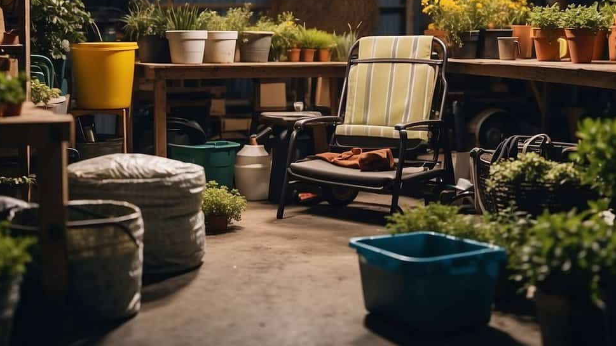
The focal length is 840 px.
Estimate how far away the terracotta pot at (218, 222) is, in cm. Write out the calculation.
Edges: (205, 223), (229, 223)
True span ≈ 14.3 cm
Span in pixels = 229 - 205 = 24 px
Depth = focal length × true span / span in pixels = 840 × 14.3 / 24 = 500.5 cm
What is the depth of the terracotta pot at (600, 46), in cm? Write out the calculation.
Edges: (602, 29), (598, 60)
True span ≈ 19.5 cm
Span in pixels = √((602 - 598)² + (60 - 29)²) = 31 px
Depth = focal length × true span / span in pixels = 840 × 19.5 / 31 = 528.4 cm
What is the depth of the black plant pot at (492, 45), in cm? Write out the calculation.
Edges: (479, 35), (512, 35)
True span ≈ 24.1 cm
Span in pixels = 512 - 479 = 33 px
Depth = focal length × true span / span in pixels = 840 × 24.1 / 33 = 613.5 cm
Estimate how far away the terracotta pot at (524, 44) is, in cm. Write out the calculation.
Edges: (521, 24), (525, 59)
True span ≈ 25.2 cm
Span in pixels = √((525 - 521)² + (59 - 24)²) = 35 px
Depth = focal length × true span / span in pixels = 840 × 25.2 / 35 = 604.8 cm
